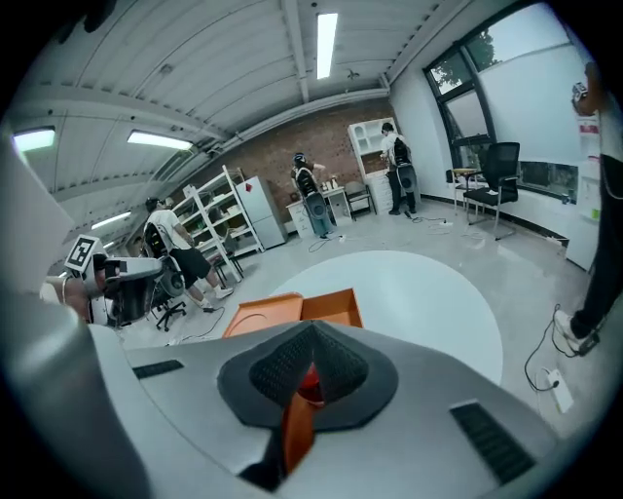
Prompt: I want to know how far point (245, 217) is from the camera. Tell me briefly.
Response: 2.99 m from the camera.

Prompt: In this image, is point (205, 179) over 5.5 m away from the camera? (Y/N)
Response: N

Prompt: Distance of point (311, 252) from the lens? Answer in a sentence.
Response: It's about 2.33 m away.

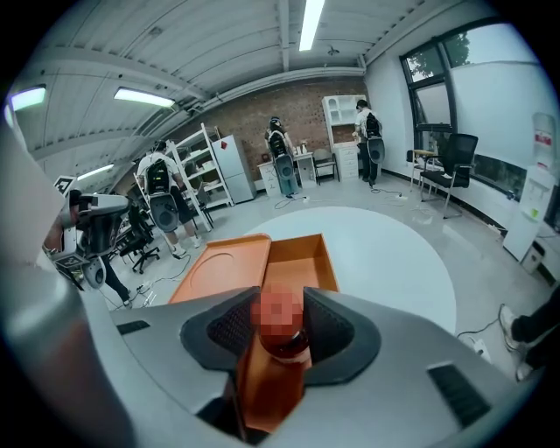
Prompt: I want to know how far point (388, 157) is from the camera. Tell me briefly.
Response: 2.39 m from the camera.

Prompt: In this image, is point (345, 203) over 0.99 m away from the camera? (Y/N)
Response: Y

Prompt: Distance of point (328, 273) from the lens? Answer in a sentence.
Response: It's about 0.18 m away.

